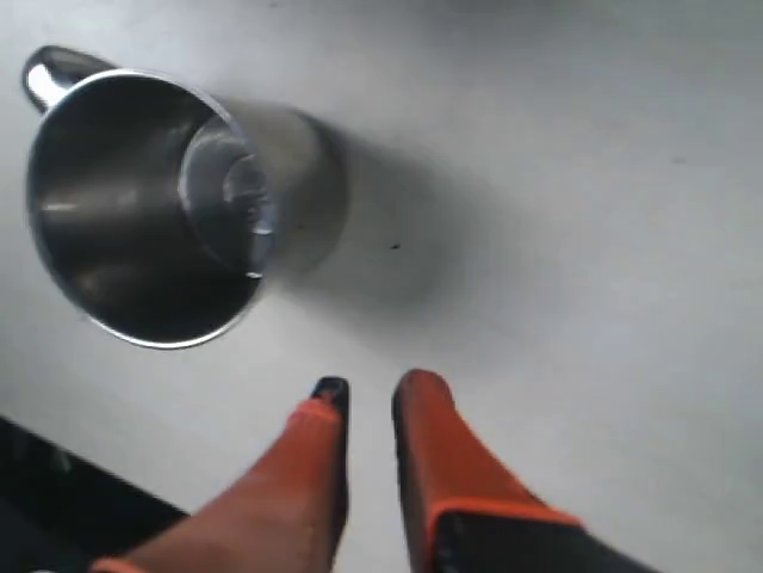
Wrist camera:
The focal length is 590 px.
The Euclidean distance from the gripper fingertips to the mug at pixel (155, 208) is 0.150 metres.
